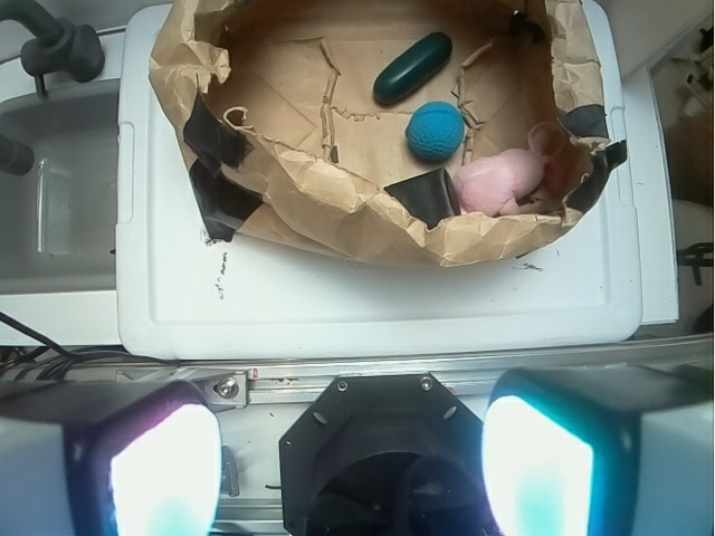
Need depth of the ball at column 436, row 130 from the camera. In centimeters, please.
Close to 25.5 centimeters.
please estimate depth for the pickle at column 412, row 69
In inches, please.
Depth: 10.6 inches.
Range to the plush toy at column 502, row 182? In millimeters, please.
Estimated at 250 millimeters.
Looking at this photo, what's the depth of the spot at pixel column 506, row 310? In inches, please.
Looks like 10.9 inches.
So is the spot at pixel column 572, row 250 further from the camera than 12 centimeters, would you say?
Yep.
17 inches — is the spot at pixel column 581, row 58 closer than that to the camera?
Yep.
